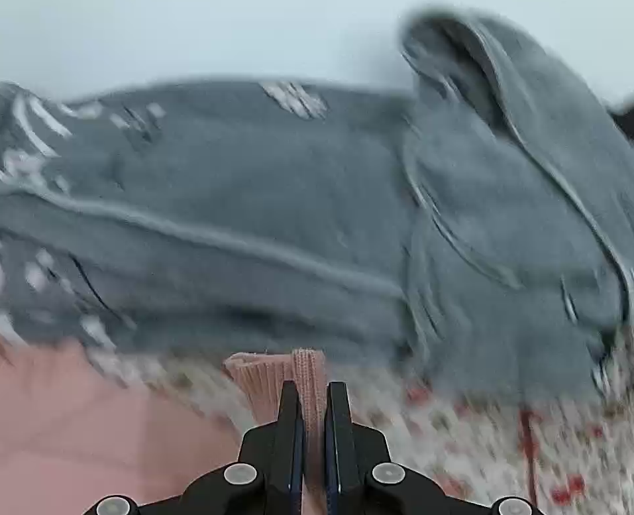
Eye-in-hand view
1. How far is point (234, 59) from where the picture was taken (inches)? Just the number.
22.7
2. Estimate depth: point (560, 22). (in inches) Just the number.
21.2
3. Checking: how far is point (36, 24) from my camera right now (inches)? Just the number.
19.7
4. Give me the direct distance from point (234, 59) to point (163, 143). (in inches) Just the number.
9.7
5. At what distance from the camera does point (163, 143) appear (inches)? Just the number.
16.4
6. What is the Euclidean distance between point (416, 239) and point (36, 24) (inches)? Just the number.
28.1
